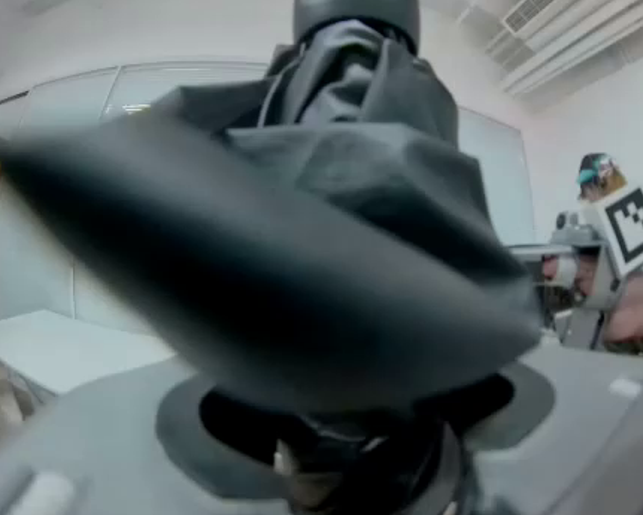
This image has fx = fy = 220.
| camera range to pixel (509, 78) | 1.57 meters. |
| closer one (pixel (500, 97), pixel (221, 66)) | Pixel (221, 66). |
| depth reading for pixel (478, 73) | 1.64 meters. |
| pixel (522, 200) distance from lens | 1.81 meters. |
